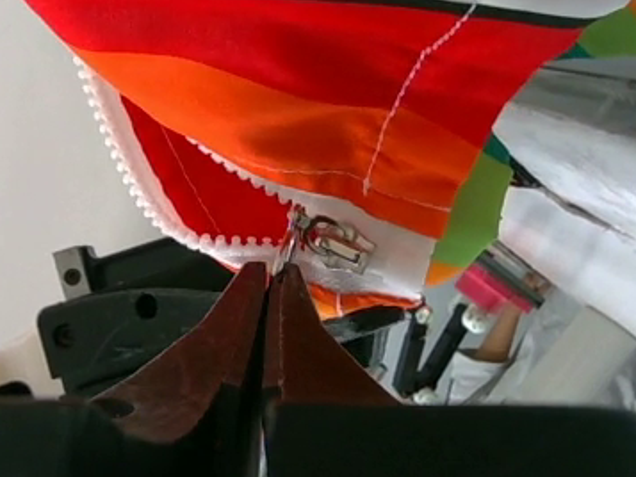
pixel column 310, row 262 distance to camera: 6.0 in.
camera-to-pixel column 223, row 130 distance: 4.9 in.
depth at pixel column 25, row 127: 25.8 in.
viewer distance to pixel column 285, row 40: 4.3 in.
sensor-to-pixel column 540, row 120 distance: 11.3 in.
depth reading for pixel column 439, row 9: 4.1 in.
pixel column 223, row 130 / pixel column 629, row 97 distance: 6.4 in.
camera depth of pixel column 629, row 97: 9.1 in.
